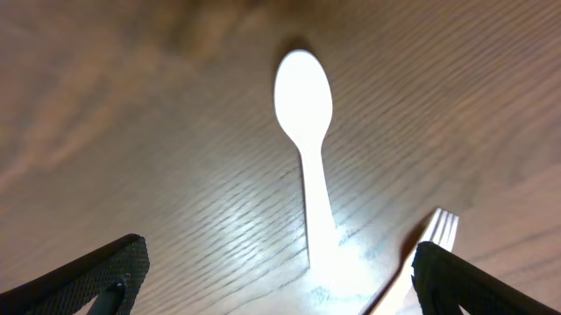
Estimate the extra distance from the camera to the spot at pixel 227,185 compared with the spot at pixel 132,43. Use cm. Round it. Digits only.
3
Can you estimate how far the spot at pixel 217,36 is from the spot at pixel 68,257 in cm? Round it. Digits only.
19
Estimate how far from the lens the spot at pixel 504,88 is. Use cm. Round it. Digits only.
17
